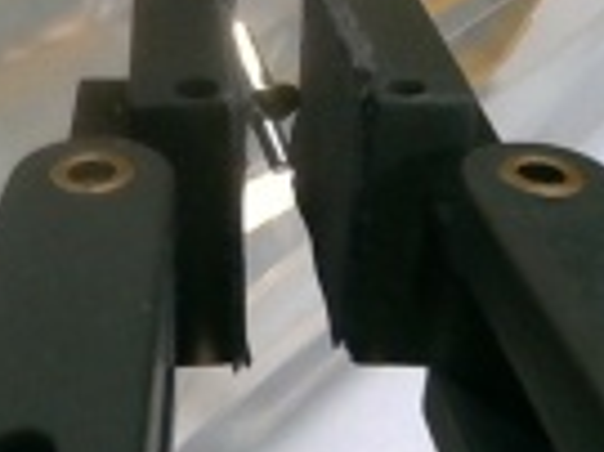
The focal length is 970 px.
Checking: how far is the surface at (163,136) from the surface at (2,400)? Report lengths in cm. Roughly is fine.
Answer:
4 cm
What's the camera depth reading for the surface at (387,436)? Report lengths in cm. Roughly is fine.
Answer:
43 cm
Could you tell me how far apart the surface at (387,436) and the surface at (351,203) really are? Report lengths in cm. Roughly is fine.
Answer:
35 cm
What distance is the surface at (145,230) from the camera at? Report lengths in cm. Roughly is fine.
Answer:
7 cm
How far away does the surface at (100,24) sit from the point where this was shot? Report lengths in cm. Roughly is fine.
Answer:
18 cm
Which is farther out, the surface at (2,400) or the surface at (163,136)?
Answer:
the surface at (163,136)
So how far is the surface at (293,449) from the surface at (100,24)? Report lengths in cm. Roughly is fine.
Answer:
27 cm
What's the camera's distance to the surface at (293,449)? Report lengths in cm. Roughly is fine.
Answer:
42 cm
